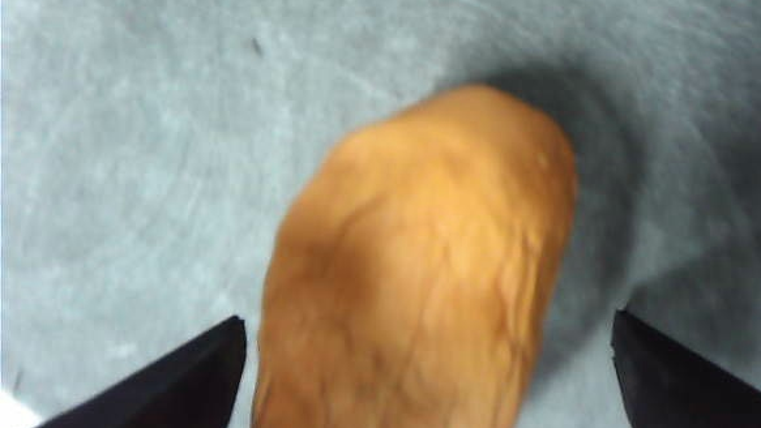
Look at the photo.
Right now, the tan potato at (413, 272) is 3.8 centimeters from the gripper tips.
